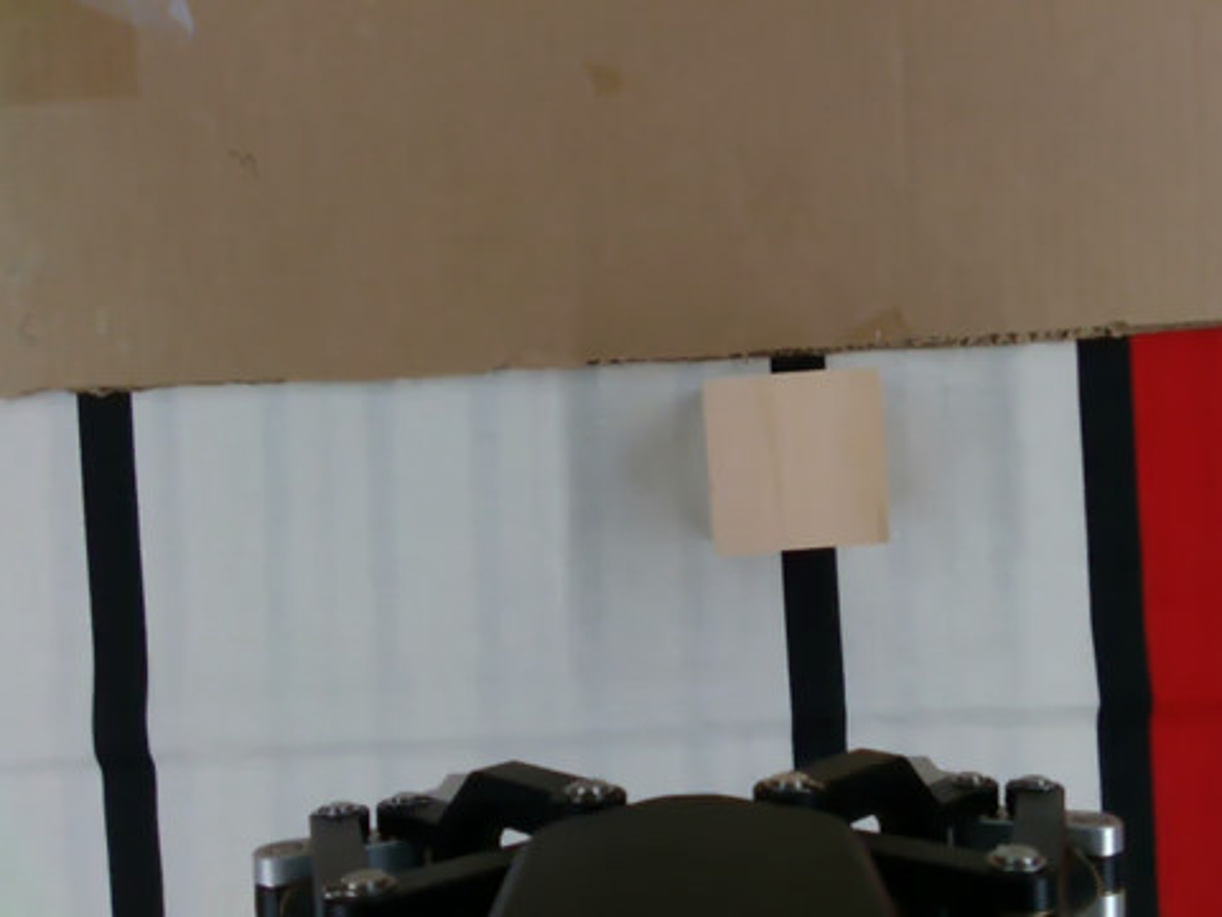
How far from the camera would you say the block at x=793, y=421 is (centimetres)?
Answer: approx. 39 cm
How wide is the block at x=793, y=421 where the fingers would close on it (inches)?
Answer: approx. 2 in
